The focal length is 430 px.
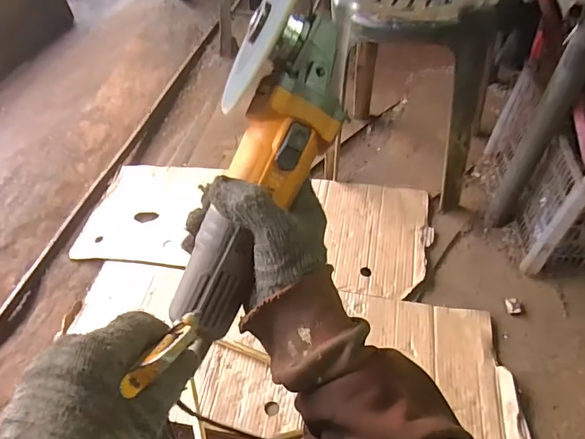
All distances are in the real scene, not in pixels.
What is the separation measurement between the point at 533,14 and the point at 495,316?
0.607m

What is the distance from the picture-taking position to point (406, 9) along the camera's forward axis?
0.801 m

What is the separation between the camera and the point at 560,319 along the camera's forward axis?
2.801ft

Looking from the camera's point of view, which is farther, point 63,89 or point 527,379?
point 63,89

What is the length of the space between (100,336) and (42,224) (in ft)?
3.260

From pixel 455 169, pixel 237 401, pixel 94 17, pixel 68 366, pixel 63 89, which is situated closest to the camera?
pixel 68 366

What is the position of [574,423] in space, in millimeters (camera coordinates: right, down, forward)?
(448, 329, 693)

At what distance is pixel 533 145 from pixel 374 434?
28.63 inches

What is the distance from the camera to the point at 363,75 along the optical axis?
3.774 feet

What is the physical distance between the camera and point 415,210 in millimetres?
1022

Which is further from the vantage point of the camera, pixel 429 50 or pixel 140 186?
pixel 429 50

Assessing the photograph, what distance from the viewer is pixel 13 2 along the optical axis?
1.805m

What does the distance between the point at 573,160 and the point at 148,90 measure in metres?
1.262

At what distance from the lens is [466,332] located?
81.9cm

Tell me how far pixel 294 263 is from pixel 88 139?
3.936 ft

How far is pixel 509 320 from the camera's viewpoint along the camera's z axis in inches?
33.26

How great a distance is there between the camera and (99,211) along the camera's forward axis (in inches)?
41.98

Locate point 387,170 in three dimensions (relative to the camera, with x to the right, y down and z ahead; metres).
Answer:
(0.235, -0.117, 1.137)

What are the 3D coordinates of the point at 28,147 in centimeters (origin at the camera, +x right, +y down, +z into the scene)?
(-82.9, -22.0, 132.1)

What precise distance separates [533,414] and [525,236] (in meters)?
0.368

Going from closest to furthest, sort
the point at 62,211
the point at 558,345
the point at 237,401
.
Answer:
1. the point at 237,401
2. the point at 558,345
3. the point at 62,211

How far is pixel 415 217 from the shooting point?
100.5 cm

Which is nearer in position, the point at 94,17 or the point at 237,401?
the point at 237,401
